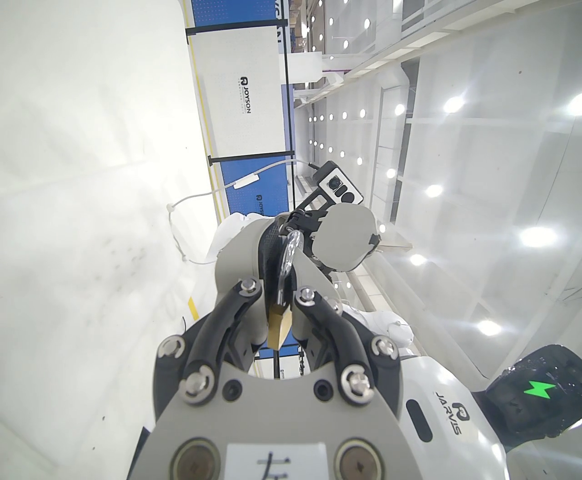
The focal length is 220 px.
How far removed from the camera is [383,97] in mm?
8229

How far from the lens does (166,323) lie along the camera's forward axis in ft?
1.159

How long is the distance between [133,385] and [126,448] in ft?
0.223

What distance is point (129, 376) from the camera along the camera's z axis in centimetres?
24.9

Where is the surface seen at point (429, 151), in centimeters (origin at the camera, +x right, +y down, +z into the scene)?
(509.1, -309.1, 730.8)

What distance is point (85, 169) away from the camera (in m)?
0.203

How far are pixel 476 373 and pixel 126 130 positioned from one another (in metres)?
9.573

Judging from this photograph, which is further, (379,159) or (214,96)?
(379,159)

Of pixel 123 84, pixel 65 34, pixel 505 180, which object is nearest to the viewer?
pixel 65 34

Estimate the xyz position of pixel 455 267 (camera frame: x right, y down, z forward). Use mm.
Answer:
(5709, 898, 6934)

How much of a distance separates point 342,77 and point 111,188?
1085.7 cm

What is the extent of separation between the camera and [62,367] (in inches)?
6.47

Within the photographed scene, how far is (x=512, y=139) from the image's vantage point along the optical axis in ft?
15.611

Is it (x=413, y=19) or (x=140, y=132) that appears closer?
(x=140, y=132)

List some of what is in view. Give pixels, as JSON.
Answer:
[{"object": "brass lock", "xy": [278, 325]}]

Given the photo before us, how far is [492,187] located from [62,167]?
8045mm

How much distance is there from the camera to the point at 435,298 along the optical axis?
25.236 feet

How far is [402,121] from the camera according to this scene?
26.550 ft
